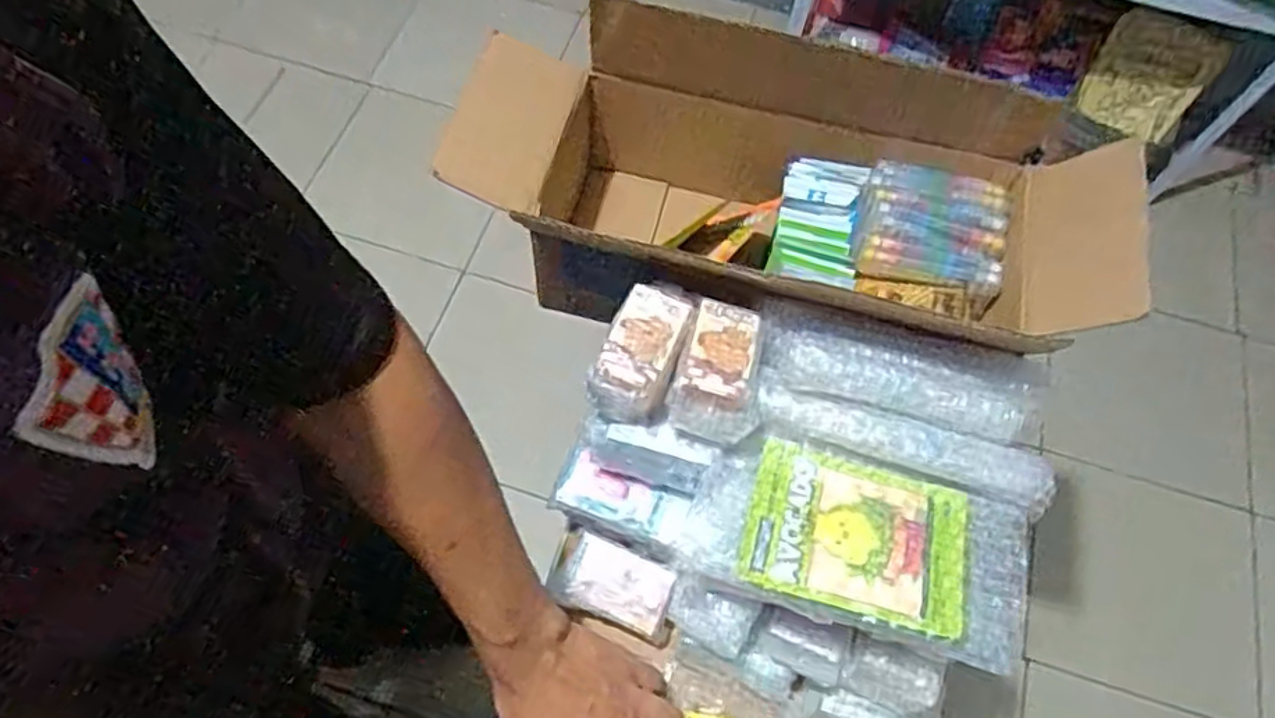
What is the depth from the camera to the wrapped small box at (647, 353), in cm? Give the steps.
Edge pixels: (664, 285), (613, 421)
Physical size across the line of sight ≈ 10.9 cm
Size in the image = √((664 − 613)² + (421 − 285)²) = 145 px
Focal length ≈ 800 px
Depth = focal length × physical size ÷ size in the image = 800 × 10.9 ÷ 145 = 60.1 cm
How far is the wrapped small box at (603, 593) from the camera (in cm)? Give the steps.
Edge pixels: (554, 560), (669, 605)
Physical size across the line of sight ≈ 9.9 cm
Size in the image = √((669 − 554)² + (605 − 560)²) = 123 px
Depth = focal length × physical size ÷ size in the image = 800 × 9.9 ÷ 123 = 64.4 cm
